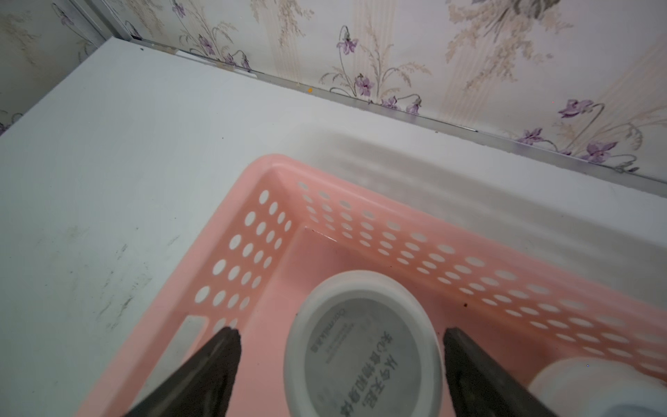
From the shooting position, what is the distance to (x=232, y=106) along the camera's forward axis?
0.282 meters

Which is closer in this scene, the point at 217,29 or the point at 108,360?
the point at 108,360

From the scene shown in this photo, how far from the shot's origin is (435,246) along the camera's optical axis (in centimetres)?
13.2

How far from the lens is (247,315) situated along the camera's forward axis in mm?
179

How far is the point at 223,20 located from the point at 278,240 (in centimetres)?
30.6

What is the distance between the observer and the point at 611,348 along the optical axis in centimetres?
12.9

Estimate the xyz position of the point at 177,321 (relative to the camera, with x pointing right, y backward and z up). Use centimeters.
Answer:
(-8.0, -11.8, -5.4)

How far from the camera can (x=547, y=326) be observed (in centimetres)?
14.4

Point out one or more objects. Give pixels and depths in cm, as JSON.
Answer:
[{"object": "basket floor", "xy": [274, 317], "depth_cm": 18.1}]

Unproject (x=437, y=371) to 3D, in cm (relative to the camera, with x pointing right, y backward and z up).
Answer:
(4.0, -9.2, -6.0)

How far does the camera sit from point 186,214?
228 mm

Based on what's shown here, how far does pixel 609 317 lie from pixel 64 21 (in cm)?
65.3

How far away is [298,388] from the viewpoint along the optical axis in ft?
0.307

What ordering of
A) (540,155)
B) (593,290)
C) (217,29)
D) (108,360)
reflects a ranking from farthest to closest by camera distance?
(217,29)
(540,155)
(108,360)
(593,290)

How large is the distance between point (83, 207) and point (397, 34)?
0.363 metres

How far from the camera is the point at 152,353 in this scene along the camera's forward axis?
0.112m

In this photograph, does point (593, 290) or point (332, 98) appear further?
point (332, 98)

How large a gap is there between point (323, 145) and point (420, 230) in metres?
0.155
